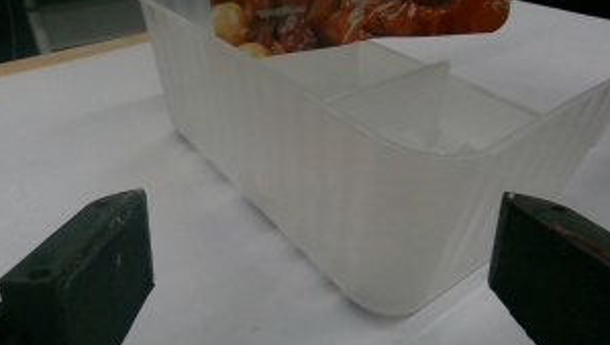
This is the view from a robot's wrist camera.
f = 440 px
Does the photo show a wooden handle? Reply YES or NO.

NO

At which pixel can you see the bin, and how far away, in centimeters?

(378, 160), 14.4 cm

depth of the spot at (145, 317)
In centimeters, please.

18.8

